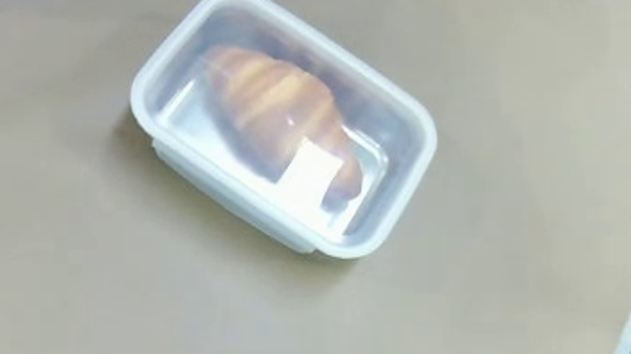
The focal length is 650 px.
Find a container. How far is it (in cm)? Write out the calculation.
Location: (274, 121)
Opposite edges: (161, 45), (403, 207)
Size in pixels = sqrt((403 - 161)^2 + (207 - 45)^2) = 291 px
True size ≈ 19.5 cm
Depth = focal length * true size / size in pixels = 650 * 19.5 / 291 = 43.6 cm
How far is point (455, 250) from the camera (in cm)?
48.6
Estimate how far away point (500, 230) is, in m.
0.497
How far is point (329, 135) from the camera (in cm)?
44.8
